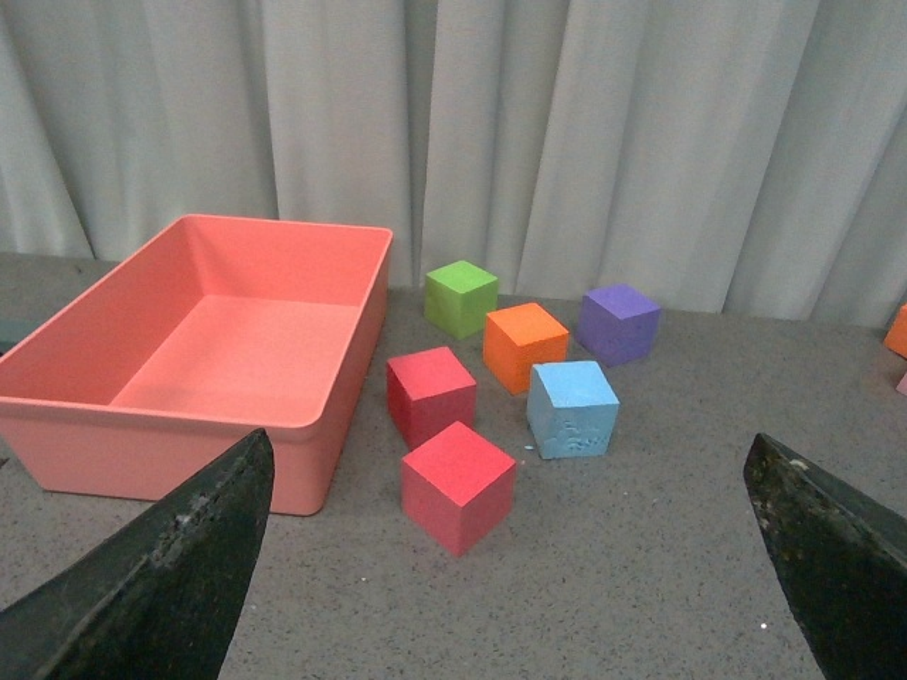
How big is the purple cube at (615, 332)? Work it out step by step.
Actual span ~ 9.3 cm
Edge pixels: (609, 366), (625, 285)
Apparent span = sqrt((625 - 609)**2 + (366 - 285)**2) = 83 px
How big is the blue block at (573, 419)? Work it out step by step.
Actual span ~ 8.1 cm
Edge pixels: (570, 361), (576, 455)
Apparent span = sqrt((576 - 570)**2 + (455 - 361)**2) = 94 px
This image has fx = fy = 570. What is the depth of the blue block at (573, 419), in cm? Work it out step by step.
Distance from the camera = focal length * actual span / apparent span = 570 * 8.1 / 94 = 49.1 cm
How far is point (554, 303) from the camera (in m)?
0.716
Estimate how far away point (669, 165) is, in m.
0.617
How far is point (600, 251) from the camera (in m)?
0.680
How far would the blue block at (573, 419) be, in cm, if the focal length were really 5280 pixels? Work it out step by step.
Distance from the camera = focal length * actual span / apparent span = 5280 * 8.1 / 94 = 455.0 cm
